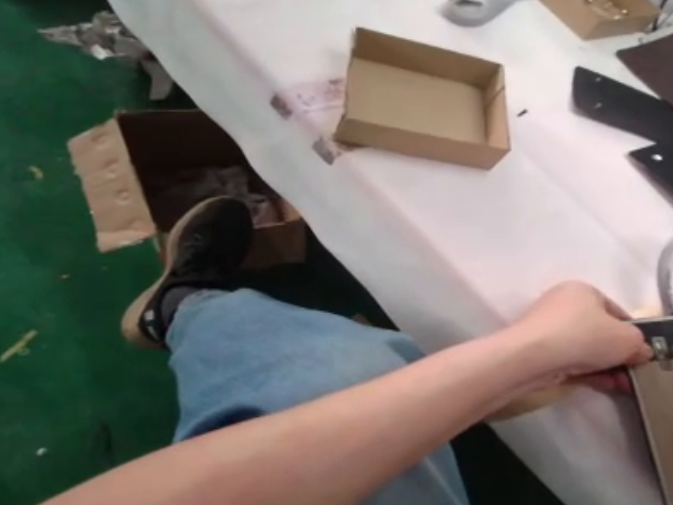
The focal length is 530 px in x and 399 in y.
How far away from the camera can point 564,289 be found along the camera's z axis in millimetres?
351

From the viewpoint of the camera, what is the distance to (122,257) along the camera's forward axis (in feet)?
3.799

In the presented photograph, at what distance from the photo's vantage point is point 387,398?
9.99 inches

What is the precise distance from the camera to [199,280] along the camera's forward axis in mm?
786

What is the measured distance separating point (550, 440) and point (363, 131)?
0.374 metres

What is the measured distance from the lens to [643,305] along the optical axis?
16.50 inches

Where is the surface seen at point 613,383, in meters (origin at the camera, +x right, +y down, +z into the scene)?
(0.212, 0.134, 0.373)

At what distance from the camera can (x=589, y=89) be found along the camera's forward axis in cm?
57.8

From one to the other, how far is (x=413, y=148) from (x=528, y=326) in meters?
0.252

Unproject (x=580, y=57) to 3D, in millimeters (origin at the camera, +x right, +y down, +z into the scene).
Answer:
(304, -324, 610)

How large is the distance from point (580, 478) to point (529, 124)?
445 mm

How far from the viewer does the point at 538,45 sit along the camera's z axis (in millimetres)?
607

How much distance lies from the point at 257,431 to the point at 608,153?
1.621 feet

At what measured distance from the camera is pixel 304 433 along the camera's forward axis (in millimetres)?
232

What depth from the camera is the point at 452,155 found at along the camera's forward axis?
0.472 meters

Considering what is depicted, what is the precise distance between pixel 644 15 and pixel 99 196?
3.046 ft

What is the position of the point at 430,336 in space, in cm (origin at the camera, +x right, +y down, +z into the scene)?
(9.1, 10.4, 49.3)
